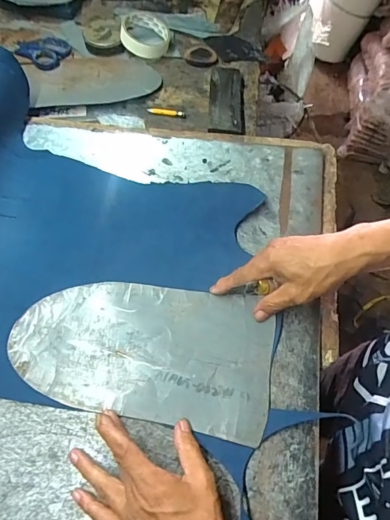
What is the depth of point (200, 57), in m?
0.70
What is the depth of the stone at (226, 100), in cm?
65.0
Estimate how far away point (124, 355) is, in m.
0.44
